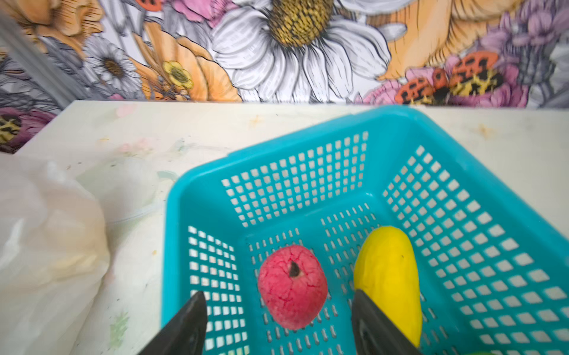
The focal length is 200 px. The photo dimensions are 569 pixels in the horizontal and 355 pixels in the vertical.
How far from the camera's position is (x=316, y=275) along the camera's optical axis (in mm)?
175

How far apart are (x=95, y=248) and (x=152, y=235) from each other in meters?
0.061

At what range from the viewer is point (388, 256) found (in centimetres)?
18.0

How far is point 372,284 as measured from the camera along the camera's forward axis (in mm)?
175

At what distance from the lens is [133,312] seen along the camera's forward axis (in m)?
0.235

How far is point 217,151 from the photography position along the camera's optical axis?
360 mm

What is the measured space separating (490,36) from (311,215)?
352 millimetres

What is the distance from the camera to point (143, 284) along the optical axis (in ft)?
0.823

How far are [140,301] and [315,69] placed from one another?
0.430m

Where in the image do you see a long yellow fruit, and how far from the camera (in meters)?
[388, 276], 0.171 meters

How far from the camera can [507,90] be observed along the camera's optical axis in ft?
1.098

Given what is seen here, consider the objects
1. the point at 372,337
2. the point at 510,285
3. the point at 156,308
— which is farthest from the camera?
the point at 156,308

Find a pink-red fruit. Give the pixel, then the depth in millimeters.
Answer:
(292, 286), 167 millimeters

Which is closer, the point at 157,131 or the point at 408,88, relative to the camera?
the point at 408,88

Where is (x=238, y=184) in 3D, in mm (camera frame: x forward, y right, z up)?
(212, -43, 3)

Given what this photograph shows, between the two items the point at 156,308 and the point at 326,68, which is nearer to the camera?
the point at 156,308

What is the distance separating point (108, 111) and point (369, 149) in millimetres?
590

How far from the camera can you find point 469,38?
0.956 feet

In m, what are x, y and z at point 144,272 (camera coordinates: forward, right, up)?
(0.259, -0.174, -0.102)
